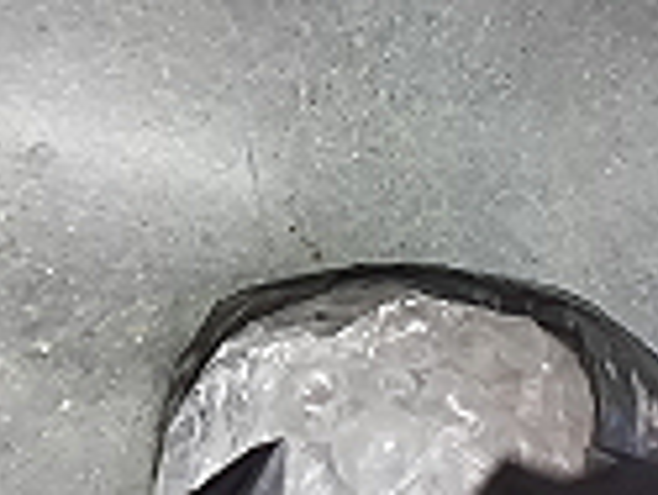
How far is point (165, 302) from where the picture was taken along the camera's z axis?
1.070 feet

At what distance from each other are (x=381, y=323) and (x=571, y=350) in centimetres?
6.9

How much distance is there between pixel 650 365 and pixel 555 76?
448 mm

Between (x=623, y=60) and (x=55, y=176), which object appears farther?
(x=623, y=60)

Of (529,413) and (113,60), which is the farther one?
(113,60)

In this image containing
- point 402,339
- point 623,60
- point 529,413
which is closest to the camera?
point 529,413

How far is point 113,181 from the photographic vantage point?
0.325 metres

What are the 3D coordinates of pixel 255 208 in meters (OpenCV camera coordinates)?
(-0.055, -0.030, 0.361)

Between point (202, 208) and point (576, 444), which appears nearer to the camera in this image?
point (576, 444)

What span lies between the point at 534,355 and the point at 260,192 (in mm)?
250

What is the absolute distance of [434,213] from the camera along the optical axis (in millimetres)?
430

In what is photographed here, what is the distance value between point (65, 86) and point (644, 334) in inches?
24.70

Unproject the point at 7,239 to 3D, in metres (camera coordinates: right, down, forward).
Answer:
(-0.192, -0.005, 0.296)

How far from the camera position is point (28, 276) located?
0.297 metres

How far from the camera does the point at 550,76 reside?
529 mm

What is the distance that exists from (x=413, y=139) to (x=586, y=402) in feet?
1.027

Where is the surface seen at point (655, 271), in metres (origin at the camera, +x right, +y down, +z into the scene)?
(0.404, 0.029, 0.571)

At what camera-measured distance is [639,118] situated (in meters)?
0.596

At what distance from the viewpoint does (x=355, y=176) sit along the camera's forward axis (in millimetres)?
400

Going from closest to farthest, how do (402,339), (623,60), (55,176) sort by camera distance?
(402,339) < (55,176) < (623,60)

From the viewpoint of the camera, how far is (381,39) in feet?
1.418

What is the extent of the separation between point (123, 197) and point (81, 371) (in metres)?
0.113

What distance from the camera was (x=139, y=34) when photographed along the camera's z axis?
346 mm
